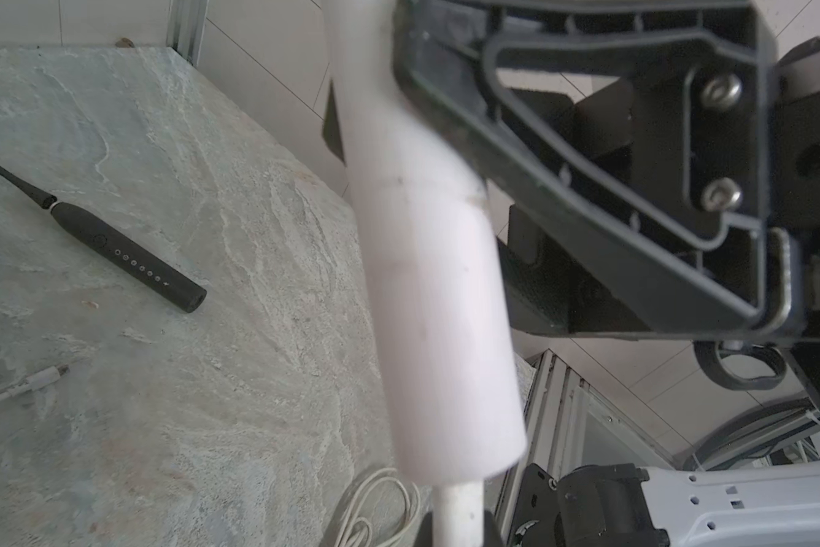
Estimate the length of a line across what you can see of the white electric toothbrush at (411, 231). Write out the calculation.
Actual span ≈ 2.3 cm
Opposite edges: (358, 240), (489, 220)
Apparent span = √((489 - 358)² + (240 - 220)²) = 133 px
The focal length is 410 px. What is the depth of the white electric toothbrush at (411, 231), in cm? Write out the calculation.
Distance from the camera = focal length × actual span / apparent span = 410 × 2.3 / 133 = 7.1 cm
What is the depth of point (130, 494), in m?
0.28
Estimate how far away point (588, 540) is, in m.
0.33
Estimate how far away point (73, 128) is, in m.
0.42
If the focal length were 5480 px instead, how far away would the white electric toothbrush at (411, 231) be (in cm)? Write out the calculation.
Distance from the camera = focal length × actual span / apparent span = 5480 × 2.3 / 133 = 94.8 cm
